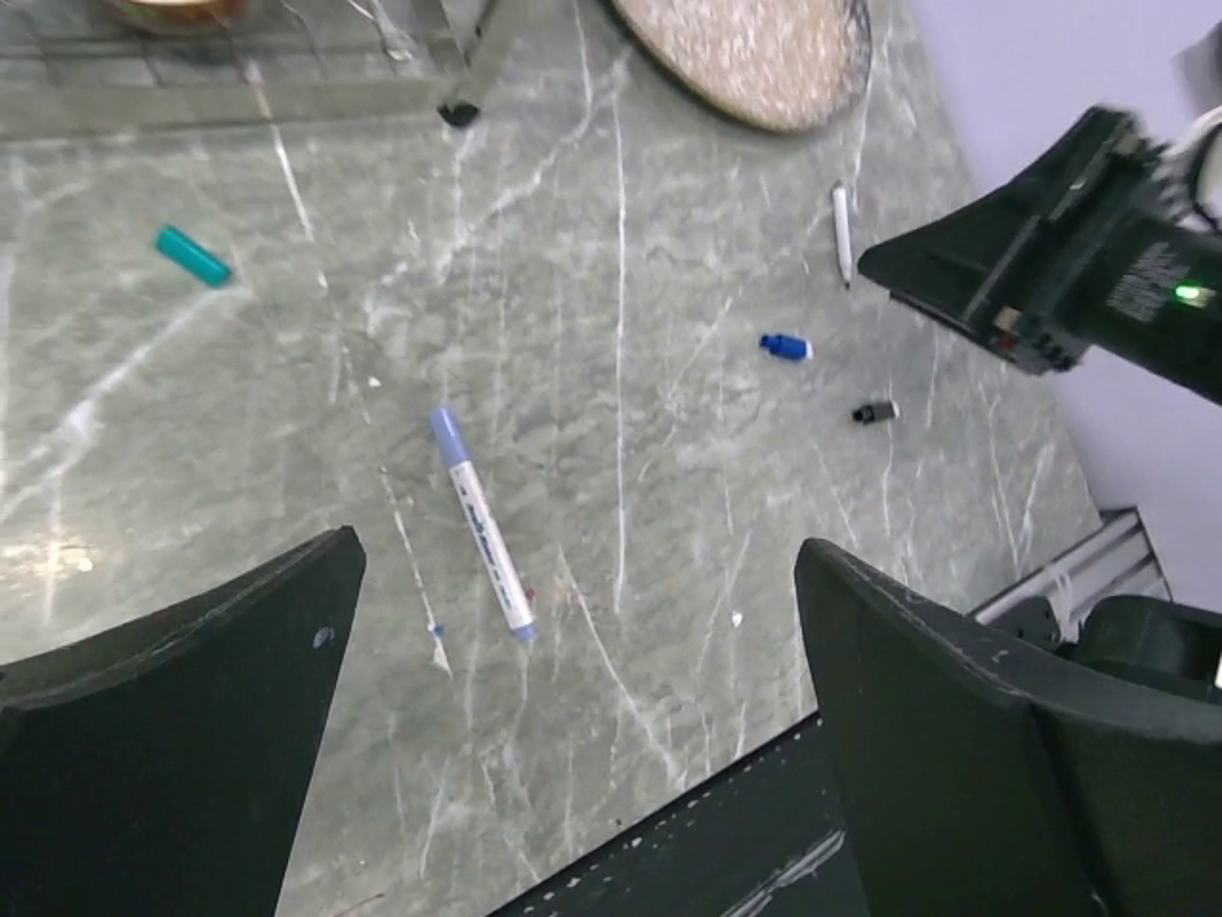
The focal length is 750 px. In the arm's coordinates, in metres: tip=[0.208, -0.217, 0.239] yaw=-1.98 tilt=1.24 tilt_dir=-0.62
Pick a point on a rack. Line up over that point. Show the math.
Rack: pixel (302, 58)
Where the gripper would land: (341, 626)
Error right in the picture ≈ -0.055 m
Error up in the picture ≈ 0.285 m
Picture right, in the arm's axes = (cos(yaw), sin(yaw)) = (cos(-1.98), sin(-1.98)) = (-0.398, -0.917)
Picture up, in the arm's axes = (-sin(yaw), cos(yaw)) = (0.917, -0.398)
Move = error right × picture right + error up × picture up = -0.055 × (-0.398, -0.917) + 0.285 × (0.917, -0.398) = (0.283, -0.063) m
Goal = tip + move = (0.208, -0.217) + (0.283, -0.063) = (0.491, -0.280) m
Distance to move = √(0.283² + (-0.063)²) = 0.290 m
Already lined up (within 0.02 m)? 0.290 ≥ 0.02, so no
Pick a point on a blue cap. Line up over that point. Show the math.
Blue cap: pixel (443, 421)
Where the gripper would land: (341, 626)
Error right in the picture ≈ 0.036 m
Error up in the picture ≈ 0.102 m
Picture right, in the arm's axes = (cos(yaw), sin(yaw)) = (cos(-1.98), sin(-1.98)) = (-0.398, -0.917)
Picture up, in the arm's axes = (-sin(yaw), cos(yaw)) = (0.917, -0.398)
Move = error right × picture right + error up × picture up = 0.036 × (-0.398, -0.917) + 0.102 × (0.917, -0.398) = (0.079, -0.074) m
Goal = tip + move = (0.208, -0.217) + (0.079, -0.074) = (0.287, -0.291) m
Distance to move = √(0.079² + (-0.074)²) = 0.108 m
Already lined up (within 0.02 m)? 0.108 ≥ 0.02, so no
